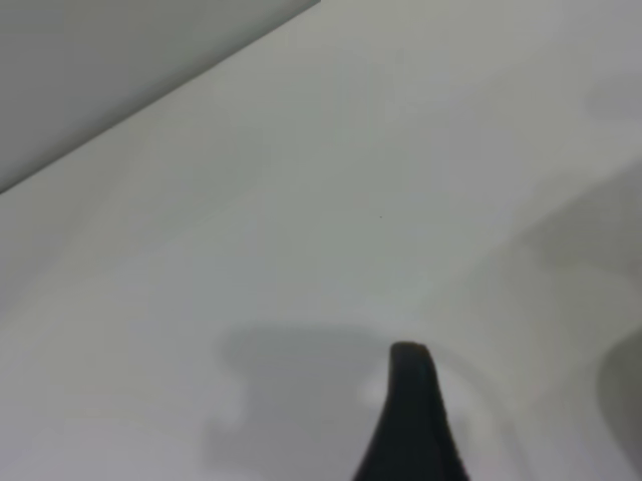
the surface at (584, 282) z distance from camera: 15.9 inches
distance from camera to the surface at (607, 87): 17.1 inches
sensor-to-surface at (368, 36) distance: 17.8 inches
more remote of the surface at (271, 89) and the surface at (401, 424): The surface at (271, 89)
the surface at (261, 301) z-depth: 16.1 inches
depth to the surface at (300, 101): 17.5 inches
